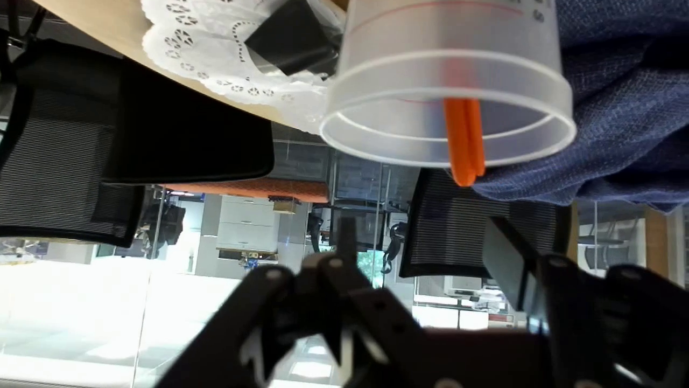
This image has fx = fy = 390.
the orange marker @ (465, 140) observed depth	0.15 m
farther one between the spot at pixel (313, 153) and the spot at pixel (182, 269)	the spot at pixel (182, 269)
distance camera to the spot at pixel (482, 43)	0.11 m
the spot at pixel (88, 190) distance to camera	1.41 m
